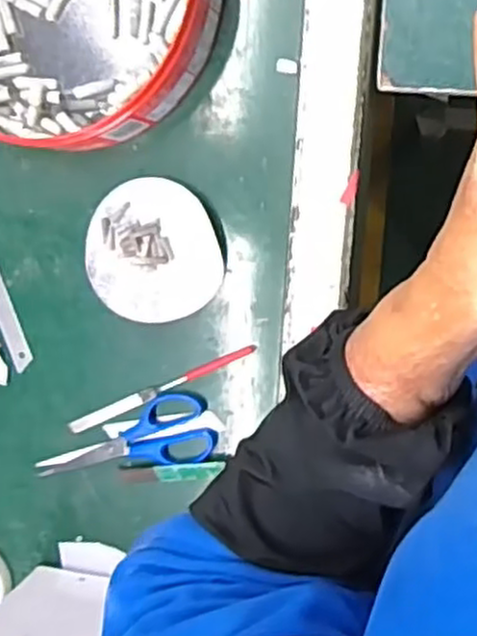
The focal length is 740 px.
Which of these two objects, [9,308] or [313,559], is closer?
[313,559]

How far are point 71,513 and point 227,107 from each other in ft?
1.228

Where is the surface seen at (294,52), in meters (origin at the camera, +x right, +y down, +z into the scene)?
(0.043, -0.200, 0.549)

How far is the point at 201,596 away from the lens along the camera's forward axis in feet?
1.089

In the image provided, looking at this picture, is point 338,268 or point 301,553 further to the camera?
point 338,268

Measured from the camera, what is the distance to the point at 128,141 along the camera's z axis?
1.937ft

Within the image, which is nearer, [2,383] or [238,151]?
[238,151]

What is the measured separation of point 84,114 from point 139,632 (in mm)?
407

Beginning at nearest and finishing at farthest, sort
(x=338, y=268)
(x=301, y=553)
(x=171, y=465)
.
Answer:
(x=301, y=553)
(x=338, y=268)
(x=171, y=465)

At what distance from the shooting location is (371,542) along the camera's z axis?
33.6 centimetres

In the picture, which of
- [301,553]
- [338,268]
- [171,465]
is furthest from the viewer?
[171,465]

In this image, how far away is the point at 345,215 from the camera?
1.823 ft

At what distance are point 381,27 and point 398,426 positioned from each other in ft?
1.159

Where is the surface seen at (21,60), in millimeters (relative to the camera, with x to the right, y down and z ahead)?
(-172, -206, 601)

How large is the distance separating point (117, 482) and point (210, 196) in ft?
0.863

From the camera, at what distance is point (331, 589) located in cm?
31.5

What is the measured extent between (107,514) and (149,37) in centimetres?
40.2

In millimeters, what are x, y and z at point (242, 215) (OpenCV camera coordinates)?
(4, -82, 583)

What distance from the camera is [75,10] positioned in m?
0.584

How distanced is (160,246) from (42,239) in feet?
0.342

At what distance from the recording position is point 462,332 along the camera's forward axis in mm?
268

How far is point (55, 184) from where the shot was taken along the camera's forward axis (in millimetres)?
617

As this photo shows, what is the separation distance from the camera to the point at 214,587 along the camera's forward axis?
1.097ft
